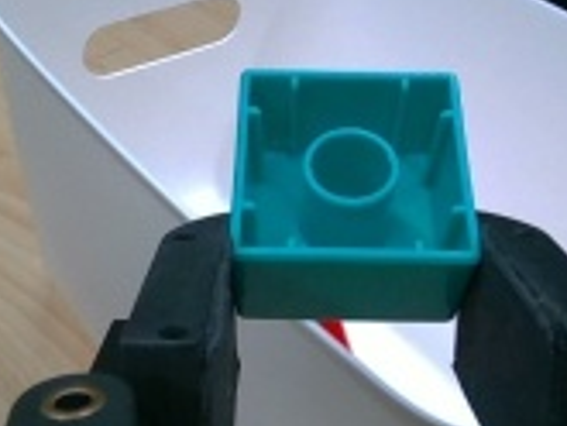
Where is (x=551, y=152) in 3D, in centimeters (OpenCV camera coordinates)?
(10.9, -2.4, 30.3)

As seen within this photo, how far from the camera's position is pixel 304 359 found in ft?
0.539

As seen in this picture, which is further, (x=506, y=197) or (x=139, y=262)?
(x=506, y=197)

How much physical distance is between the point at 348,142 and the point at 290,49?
286 mm

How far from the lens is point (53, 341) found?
1.079ft

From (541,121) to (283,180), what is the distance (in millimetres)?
216

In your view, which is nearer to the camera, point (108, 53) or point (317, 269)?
point (317, 269)

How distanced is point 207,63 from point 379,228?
0.915ft

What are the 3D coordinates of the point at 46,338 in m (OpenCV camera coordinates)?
(-0.104, 0.055, 0.330)

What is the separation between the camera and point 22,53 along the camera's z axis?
0.748 ft

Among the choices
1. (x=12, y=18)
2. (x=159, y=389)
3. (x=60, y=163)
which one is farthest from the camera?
(x=12, y=18)

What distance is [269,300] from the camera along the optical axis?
10.0cm

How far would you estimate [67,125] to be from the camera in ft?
0.726

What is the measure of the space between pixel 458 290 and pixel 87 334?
26.4 cm

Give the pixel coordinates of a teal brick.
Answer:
(352,187)

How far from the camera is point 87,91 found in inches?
12.88

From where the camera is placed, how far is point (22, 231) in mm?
378

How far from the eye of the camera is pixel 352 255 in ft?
0.303
